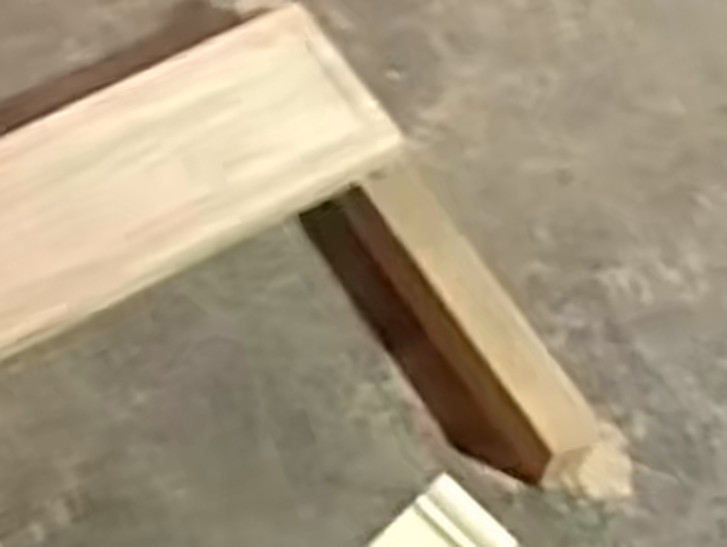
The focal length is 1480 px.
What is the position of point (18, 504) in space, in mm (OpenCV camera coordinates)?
(-348, 233, 1480)

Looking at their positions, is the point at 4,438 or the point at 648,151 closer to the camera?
the point at 4,438

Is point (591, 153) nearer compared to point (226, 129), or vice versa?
point (226, 129)

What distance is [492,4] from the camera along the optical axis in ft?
5.80

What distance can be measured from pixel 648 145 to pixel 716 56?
14.4 centimetres

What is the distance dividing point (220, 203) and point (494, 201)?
14.49 inches

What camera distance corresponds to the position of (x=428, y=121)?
1.74 meters

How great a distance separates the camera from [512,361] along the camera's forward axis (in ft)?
4.88

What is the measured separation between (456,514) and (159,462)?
35.93 inches

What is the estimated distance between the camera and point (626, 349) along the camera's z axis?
159.0cm

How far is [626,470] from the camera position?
5.010ft

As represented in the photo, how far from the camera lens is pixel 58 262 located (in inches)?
57.48

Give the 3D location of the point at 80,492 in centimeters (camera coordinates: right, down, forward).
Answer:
(-28.7, 22.2, 149.1)

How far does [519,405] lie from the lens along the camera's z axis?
1.49 m

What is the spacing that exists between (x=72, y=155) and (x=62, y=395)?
0.25 metres

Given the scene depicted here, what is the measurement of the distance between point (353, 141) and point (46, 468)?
0.46 meters

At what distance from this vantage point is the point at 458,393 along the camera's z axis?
1564 mm

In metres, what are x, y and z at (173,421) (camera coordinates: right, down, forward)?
(-0.197, 0.153, 1.527)

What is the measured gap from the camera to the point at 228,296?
158.6cm

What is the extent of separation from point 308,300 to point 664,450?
15.72 inches

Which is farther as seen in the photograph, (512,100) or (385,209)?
(512,100)
